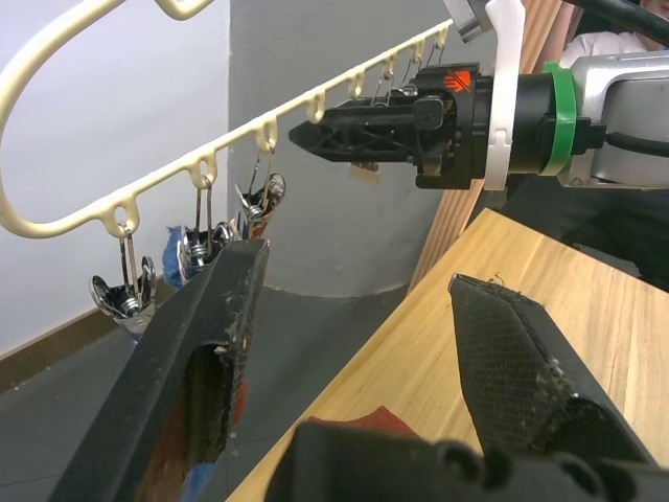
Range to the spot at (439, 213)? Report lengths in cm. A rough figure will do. 63cm.
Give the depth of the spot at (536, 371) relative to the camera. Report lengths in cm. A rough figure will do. 7cm.
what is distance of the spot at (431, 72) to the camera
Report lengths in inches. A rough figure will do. 8in.
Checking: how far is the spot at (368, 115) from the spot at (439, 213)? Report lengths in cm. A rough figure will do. 44cm.
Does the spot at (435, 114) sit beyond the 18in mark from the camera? No.
